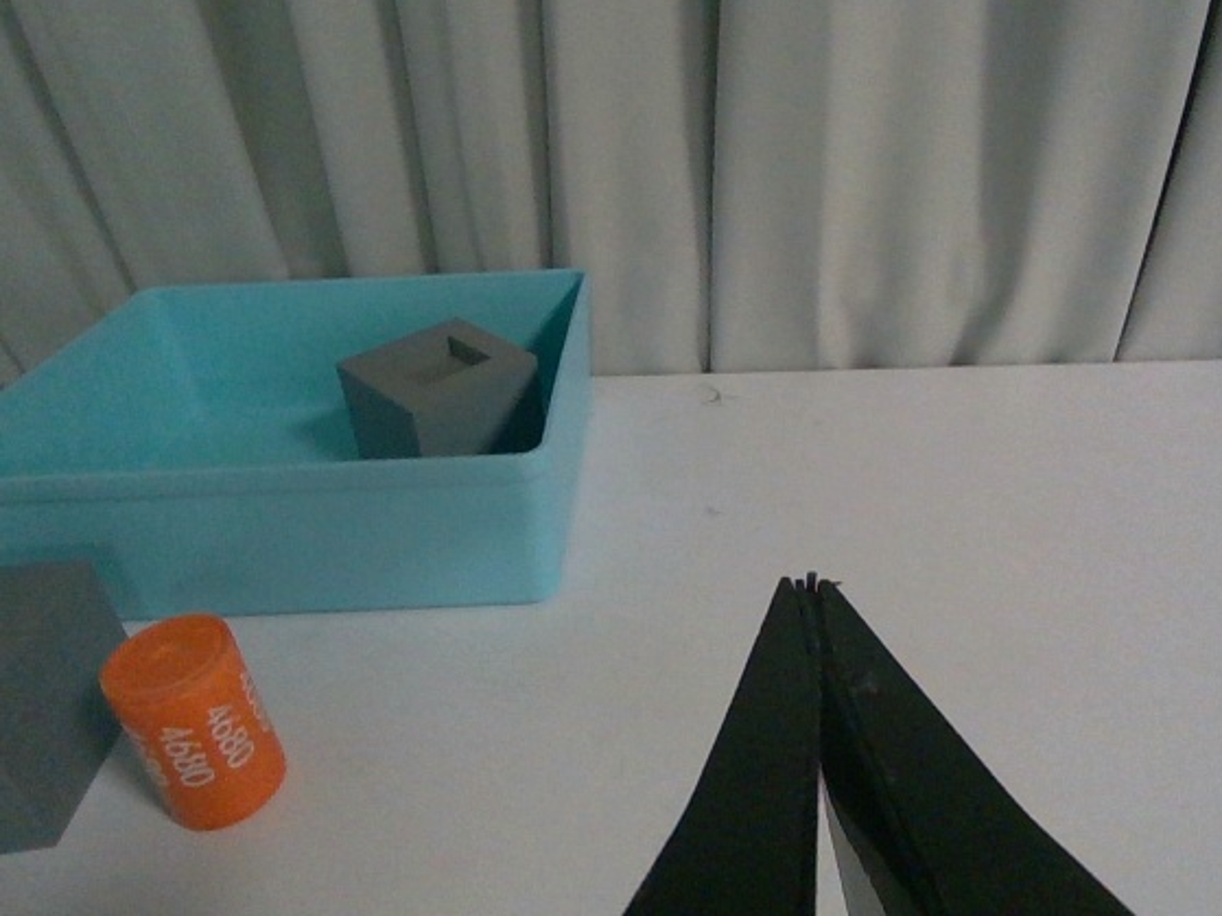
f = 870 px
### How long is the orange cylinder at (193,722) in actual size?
A ruler laid along the orange cylinder at (193,722) would read about 3.6 in.

